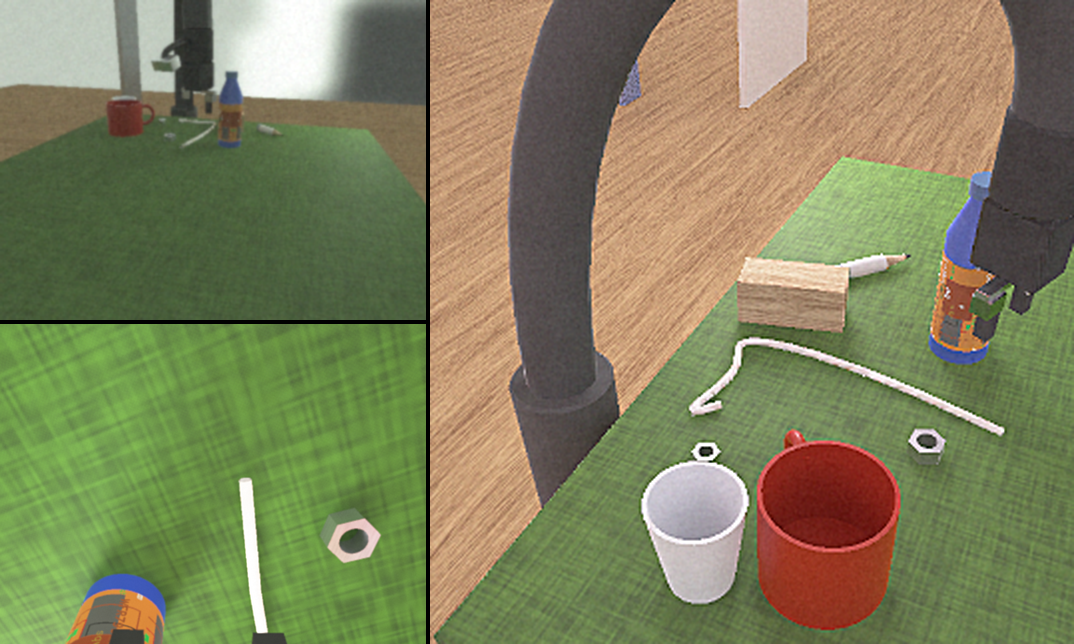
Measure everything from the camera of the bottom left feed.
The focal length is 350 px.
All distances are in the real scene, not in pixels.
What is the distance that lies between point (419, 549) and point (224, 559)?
12.0 cm

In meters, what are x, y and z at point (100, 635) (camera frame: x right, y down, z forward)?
(-0.057, 0.077, 0.173)

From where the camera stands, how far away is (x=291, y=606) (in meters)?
0.235

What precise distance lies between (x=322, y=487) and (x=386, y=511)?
1.66 inches

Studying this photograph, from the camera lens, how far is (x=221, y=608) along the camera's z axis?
233mm

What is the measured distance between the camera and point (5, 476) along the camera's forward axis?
19.1cm

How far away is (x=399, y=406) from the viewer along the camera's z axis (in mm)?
188

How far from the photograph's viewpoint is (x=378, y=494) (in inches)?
8.13

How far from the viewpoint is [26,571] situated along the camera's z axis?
0.216 metres

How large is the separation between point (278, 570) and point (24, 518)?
0.159 meters

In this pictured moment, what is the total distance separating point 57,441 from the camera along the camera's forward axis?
0.185m

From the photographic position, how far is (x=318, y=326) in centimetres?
17.1

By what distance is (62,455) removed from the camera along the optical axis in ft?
0.617

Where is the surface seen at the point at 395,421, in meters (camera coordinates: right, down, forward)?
(0.096, -0.033, 0.191)

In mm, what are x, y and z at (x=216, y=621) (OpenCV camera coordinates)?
(2, 93, 237)
